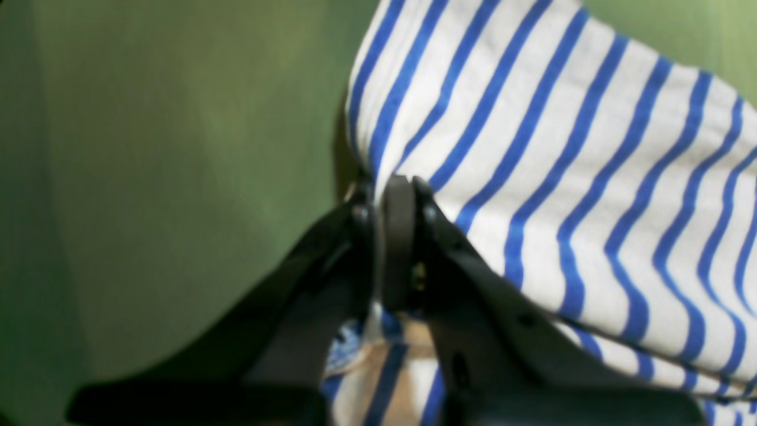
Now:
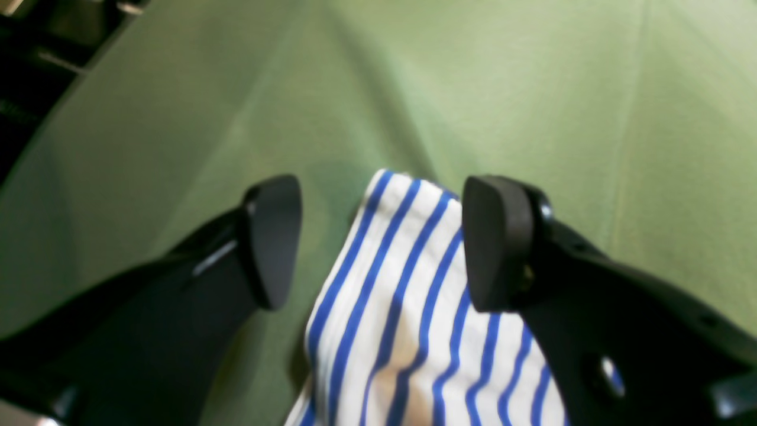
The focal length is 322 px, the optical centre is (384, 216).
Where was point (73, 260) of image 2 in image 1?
[39, 104]
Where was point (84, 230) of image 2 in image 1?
[47, 68]
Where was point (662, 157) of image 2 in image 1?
out of view
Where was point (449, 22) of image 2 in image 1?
out of view
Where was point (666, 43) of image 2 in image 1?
out of view
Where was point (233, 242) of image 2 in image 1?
on the gripper
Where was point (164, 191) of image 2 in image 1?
[137, 16]
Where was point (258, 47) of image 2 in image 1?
out of view
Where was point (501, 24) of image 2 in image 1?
out of view
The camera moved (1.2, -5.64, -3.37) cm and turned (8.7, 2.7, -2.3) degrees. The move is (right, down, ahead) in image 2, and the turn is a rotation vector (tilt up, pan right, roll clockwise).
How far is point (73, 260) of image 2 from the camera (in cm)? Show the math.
Match in image 1: (39, 104)
Lens distortion: too large to triangulate
Depth ≈ 16.6 cm
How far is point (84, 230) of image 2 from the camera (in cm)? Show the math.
Match in image 1: (47, 68)
Lens distortion: too large to triangulate
Depth ≈ 17.0 cm
